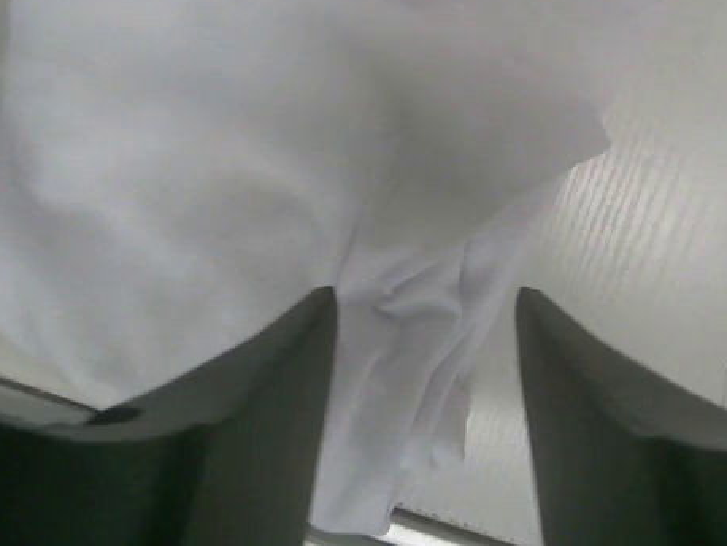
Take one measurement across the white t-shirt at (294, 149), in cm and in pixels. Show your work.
Physical span ≈ 19.9 cm
Opposite edges: (8, 28), (525, 247)
Apparent span = √((525 - 8)² + (247 - 28)²) = 561 px
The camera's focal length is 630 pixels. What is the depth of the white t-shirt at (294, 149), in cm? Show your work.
Depth = focal length · physical span / apparent span = 630 · 19.9 / 561 = 22.3 cm
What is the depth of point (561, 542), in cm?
10.1
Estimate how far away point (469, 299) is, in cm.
21.9
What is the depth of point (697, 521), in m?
0.06
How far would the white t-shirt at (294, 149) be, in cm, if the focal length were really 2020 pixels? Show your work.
Depth = focal length · physical span / apparent span = 2020 · 19.9 / 561 = 71.7 cm
